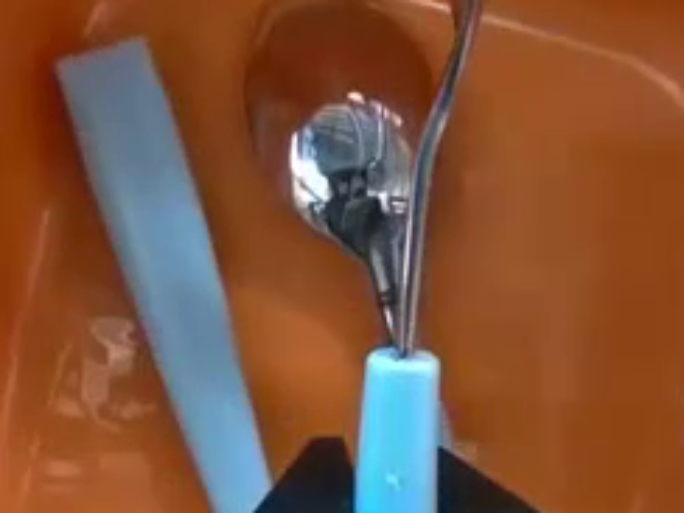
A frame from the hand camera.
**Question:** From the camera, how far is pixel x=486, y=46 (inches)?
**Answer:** Approx. 6.1 inches

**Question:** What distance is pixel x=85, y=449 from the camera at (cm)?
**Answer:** Approx. 14.9 centimeters

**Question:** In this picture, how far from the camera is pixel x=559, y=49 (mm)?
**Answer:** Approx. 155 millimeters

